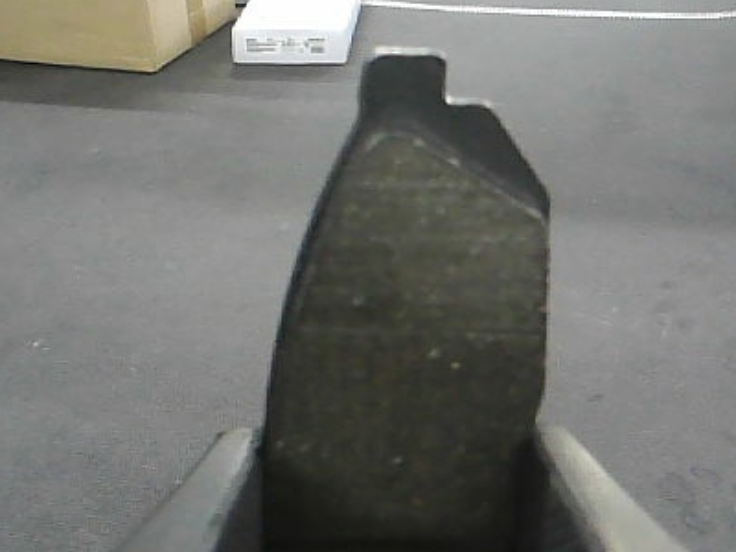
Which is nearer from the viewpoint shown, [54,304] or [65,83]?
[54,304]

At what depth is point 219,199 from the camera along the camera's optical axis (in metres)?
0.805

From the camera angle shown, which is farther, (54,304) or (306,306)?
(54,304)

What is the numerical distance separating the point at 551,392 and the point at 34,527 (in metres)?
0.303

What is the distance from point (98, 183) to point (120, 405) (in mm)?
333

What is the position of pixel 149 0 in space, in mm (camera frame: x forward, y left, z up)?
(1052, 250, 317)

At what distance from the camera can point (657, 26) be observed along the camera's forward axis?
3.965 feet

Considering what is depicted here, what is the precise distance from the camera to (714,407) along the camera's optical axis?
54.8 centimetres

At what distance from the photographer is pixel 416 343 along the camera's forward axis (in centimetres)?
11.8

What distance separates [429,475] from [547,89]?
0.957 m

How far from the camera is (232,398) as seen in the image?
0.569m

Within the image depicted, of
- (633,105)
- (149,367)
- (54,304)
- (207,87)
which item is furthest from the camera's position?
(207,87)

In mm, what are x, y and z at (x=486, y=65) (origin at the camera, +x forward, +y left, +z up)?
(1099, -144, 257)

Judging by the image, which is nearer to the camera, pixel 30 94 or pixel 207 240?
pixel 207 240

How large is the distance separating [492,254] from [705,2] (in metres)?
1.338

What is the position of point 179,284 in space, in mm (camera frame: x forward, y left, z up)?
(687, 142, -6)

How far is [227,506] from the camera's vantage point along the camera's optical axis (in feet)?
0.334

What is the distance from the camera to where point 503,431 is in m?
0.121

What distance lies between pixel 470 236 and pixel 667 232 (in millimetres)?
658

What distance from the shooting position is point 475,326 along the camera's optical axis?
11.9cm

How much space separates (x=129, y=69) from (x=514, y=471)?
1.056 meters

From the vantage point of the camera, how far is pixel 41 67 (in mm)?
1126

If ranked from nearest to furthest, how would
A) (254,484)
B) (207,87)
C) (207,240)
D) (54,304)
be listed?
1. (254,484)
2. (54,304)
3. (207,240)
4. (207,87)
